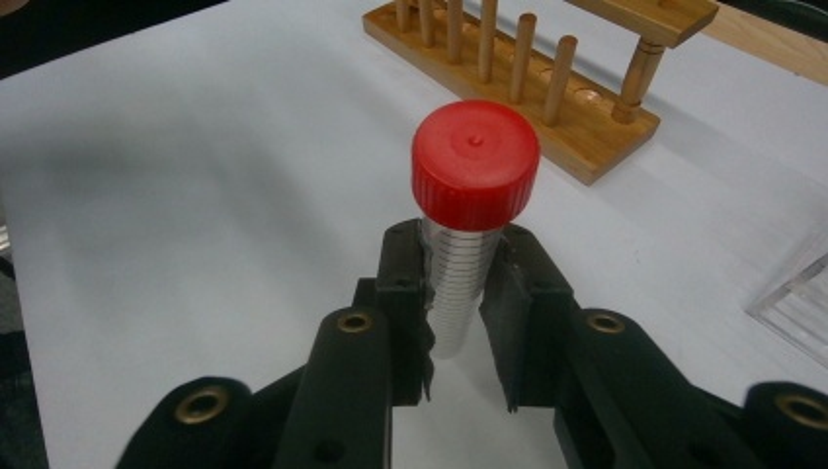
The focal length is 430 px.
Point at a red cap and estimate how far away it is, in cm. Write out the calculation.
Location: (475, 149)
Endpoints: (475, 100), (475, 229)
Size in pixels = 229 - 100 = 129 px
True size ≈ 2.0 cm
Distance = focal length × true size / size in pixels = 430 × 2.0 / 129 = 6.7 cm
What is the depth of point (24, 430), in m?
0.258
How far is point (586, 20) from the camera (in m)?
0.365
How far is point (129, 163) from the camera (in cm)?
29.0
